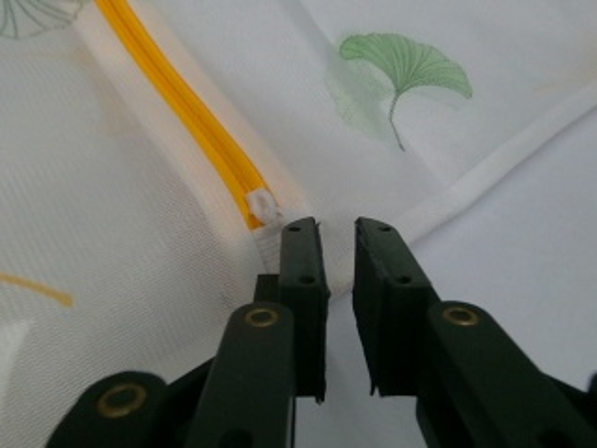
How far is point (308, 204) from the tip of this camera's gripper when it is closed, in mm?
23

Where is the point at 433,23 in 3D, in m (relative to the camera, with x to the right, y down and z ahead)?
(0.065, -0.096, 0.193)

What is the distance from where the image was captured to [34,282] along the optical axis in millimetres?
95

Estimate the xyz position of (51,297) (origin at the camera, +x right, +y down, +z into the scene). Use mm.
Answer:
(-57, 17, 94)

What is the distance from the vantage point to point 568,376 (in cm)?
15.5

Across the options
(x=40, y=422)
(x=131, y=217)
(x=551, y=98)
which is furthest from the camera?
(x=551, y=98)

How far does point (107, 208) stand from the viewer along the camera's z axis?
4.23 inches

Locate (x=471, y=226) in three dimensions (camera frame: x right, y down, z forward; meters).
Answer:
(0.070, 0.001, 0.164)

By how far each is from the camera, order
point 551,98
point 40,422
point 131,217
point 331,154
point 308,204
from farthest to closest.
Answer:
point 551,98 > point 331,154 > point 308,204 > point 131,217 > point 40,422

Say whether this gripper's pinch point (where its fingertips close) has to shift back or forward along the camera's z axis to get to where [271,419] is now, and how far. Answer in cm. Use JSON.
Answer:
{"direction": "back", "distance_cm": 6.4}

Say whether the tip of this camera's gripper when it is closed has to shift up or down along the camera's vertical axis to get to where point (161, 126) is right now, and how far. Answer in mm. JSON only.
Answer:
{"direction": "up", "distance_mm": 35}

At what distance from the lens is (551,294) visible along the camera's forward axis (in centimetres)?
16.5

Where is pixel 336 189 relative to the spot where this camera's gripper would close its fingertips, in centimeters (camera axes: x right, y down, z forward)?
(0.4, -1.9, 3.4)

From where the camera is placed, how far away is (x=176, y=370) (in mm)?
97

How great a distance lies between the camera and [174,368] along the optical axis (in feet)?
0.32

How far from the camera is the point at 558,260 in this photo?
0.562 feet

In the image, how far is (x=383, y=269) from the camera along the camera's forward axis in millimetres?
79

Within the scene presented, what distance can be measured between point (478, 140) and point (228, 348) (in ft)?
0.52

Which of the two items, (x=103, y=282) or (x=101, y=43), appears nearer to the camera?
(x=103, y=282)

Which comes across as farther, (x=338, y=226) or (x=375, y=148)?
(x=375, y=148)

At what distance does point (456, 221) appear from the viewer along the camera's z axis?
163 mm

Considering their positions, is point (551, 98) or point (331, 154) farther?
point (551, 98)

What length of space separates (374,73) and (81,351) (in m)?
0.15

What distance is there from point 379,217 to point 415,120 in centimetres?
5.1

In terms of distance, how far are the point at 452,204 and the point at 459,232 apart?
0.01m

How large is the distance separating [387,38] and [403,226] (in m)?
0.09

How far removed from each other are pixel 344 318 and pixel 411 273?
0.171 feet
